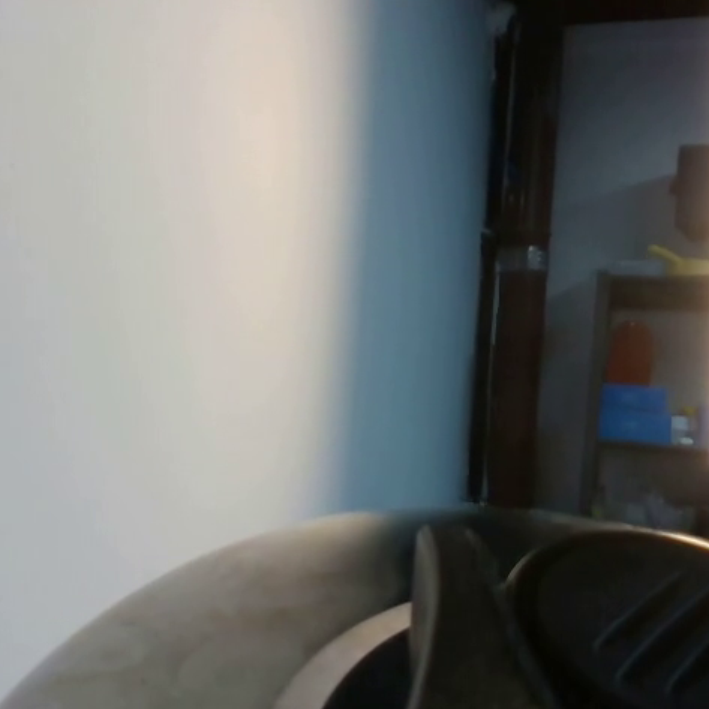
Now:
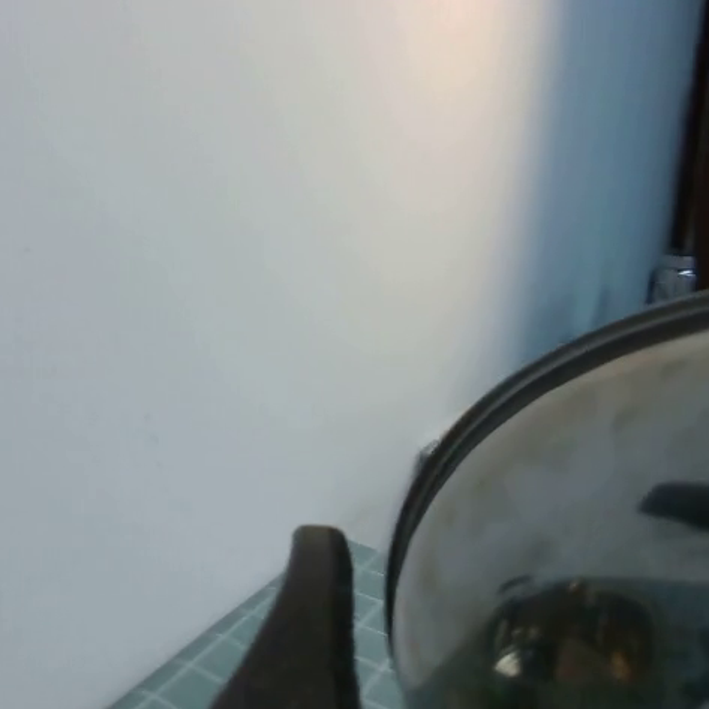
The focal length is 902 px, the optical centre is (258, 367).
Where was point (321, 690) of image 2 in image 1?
on the gripper
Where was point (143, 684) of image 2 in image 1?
out of view
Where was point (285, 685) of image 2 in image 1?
on the gripper
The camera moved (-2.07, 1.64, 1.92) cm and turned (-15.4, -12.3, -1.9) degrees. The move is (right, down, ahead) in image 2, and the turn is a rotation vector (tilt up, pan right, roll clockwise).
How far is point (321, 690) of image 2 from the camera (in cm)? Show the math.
Same point in image 1: it moves with the camera, so can't triangulate
Depth ≈ 7.6 cm
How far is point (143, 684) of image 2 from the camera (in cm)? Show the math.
Same point in image 1: out of view, so can't triangulate
Depth ≈ 65.4 cm
